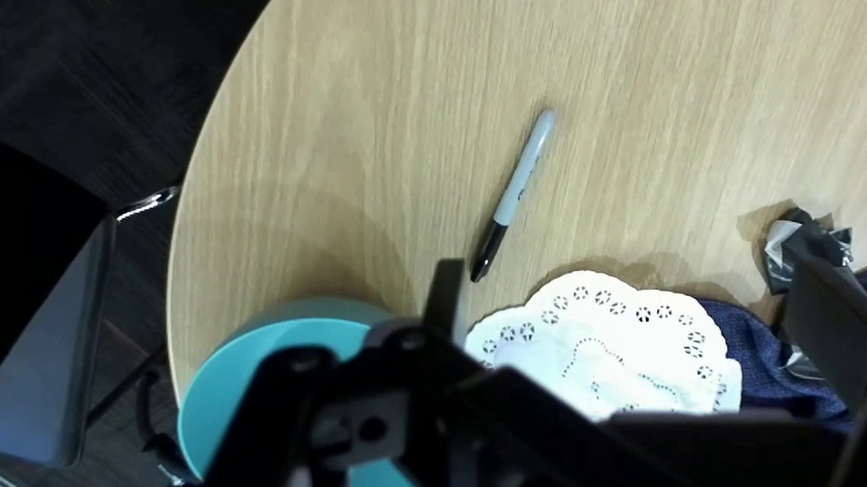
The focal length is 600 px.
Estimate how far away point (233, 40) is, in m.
1.049
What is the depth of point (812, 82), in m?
0.417
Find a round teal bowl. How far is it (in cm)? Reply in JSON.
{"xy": [227, 371], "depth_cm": 39.7}
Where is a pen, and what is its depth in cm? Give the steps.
Pixel: (543, 126)
Endpoints: (472, 280), (551, 110)
Size in pixels = sqrt((551 - 472)^2 + (280 - 110)^2) = 187 px
Actual size ≈ 13.4 cm
Distance = focal length * actual size / size in pixels = 600 * 13.4 / 187 = 43.0 cm
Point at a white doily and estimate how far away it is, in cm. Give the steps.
Pixel: (619, 347)
Endpoints: (486, 318), (741, 383)
Size in pixels = sqrt((741 - 486)^2 + (383 - 318)^2) = 263 px
Actual size ≈ 21.1 cm
Distance = focal length * actual size / size in pixels = 600 * 21.1 / 263 = 48.1 cm
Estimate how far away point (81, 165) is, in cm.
110.1
